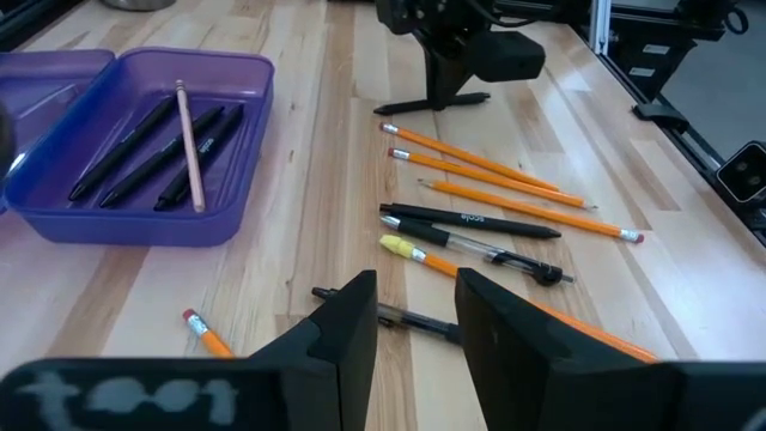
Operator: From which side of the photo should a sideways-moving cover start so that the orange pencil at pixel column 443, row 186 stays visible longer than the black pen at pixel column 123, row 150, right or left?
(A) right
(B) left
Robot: (B) left
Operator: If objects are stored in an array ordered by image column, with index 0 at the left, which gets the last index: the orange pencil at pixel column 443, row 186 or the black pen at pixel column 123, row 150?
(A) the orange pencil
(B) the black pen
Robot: (A) the orange pencil
